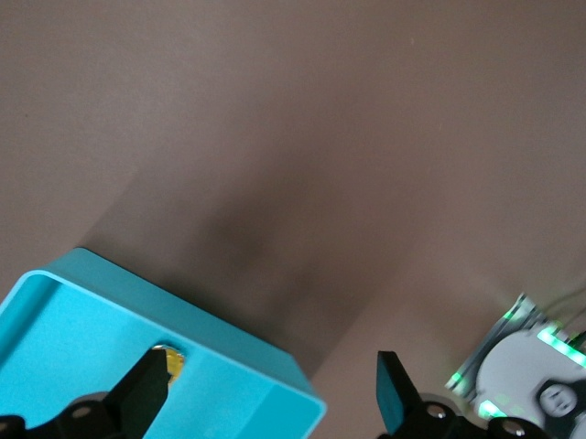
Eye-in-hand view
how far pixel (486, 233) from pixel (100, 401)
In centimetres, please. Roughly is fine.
51
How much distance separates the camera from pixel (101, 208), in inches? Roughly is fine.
14
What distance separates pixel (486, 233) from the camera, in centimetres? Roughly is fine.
50
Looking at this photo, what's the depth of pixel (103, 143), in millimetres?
349
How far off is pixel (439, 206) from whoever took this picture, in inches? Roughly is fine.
18
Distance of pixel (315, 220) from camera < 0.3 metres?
No
